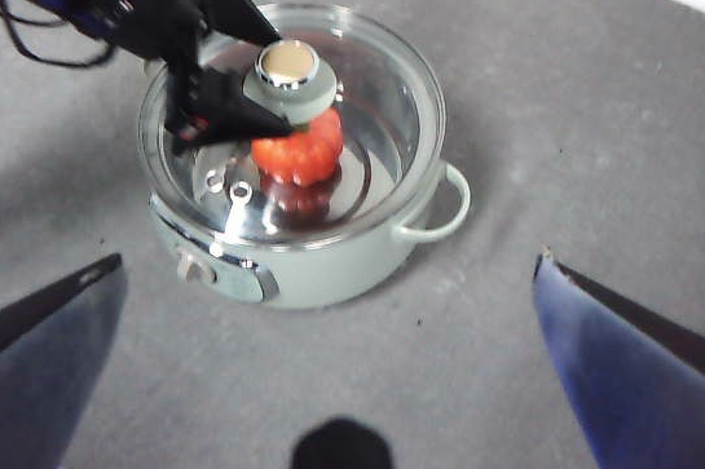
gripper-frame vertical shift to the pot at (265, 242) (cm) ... down: 12.5
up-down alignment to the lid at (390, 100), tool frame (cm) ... down: 6.8
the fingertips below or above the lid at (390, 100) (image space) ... below
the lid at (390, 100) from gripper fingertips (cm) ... 39.6
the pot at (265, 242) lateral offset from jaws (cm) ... left: 4.4
